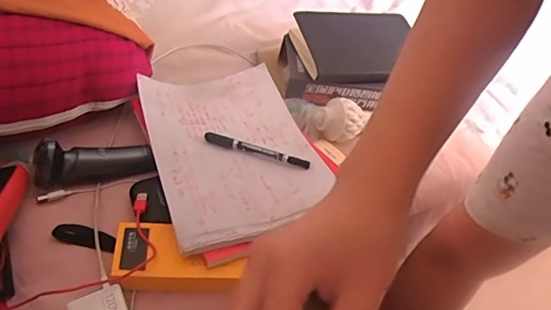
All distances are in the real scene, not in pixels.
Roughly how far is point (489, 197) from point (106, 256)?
0.44 meters

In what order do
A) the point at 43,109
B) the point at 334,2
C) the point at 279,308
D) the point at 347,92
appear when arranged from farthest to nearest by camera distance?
1. the point at 334,2
2. the point at 347,92
3. the point at 43,109
4. the point at 279,308

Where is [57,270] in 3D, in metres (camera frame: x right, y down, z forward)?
(-0.241, 0.128, 0.481)

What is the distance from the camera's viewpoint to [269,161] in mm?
589

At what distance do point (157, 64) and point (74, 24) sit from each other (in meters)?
0.20

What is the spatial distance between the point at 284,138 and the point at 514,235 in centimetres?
29.7

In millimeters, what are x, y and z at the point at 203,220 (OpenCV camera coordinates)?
(-80, 73, 499)

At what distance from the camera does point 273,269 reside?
0.751ft

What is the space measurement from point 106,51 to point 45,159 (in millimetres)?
163

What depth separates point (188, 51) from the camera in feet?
2.57

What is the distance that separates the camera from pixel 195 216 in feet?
1.64

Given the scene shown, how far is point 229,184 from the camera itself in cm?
55.3

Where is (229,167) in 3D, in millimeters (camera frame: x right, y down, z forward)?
(-60, 17, 577)

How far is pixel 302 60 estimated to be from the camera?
29.24 inches

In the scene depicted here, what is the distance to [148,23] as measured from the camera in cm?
82.9

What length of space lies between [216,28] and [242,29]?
50mm

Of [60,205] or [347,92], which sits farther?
[347,92]

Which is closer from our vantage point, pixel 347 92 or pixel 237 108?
pixel 237 108

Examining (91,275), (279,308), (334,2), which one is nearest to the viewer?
(279,308)

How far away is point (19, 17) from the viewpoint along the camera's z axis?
0.51 m

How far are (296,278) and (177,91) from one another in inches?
19.61

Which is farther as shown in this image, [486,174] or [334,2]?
[334,2]

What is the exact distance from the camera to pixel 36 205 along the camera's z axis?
0.52 m
